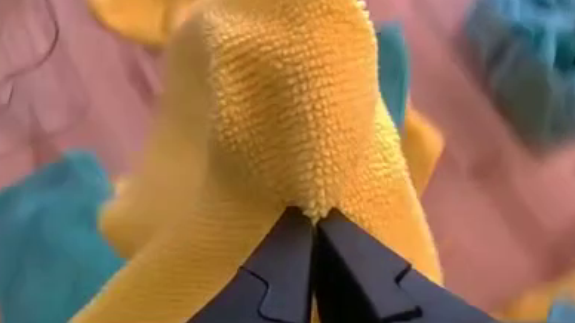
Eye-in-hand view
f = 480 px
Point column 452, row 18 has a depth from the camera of 50.4 cm.
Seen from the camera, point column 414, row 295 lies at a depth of 6.8 cm.
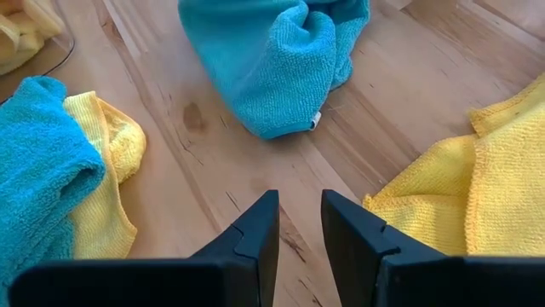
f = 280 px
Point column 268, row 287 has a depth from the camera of 7.5 cm.
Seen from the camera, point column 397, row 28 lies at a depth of 23.0 cm.
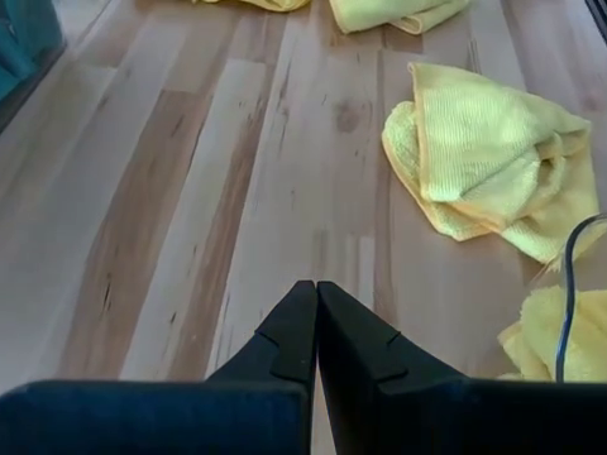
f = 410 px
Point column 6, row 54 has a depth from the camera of 28.1 cm.
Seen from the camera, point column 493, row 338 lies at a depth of 23.9 cm.
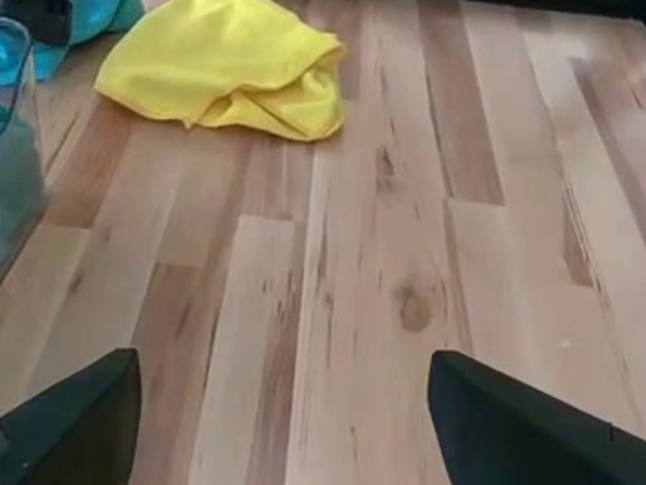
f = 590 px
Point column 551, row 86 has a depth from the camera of 53.8 cm.
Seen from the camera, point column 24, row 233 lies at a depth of 33.9 cm.
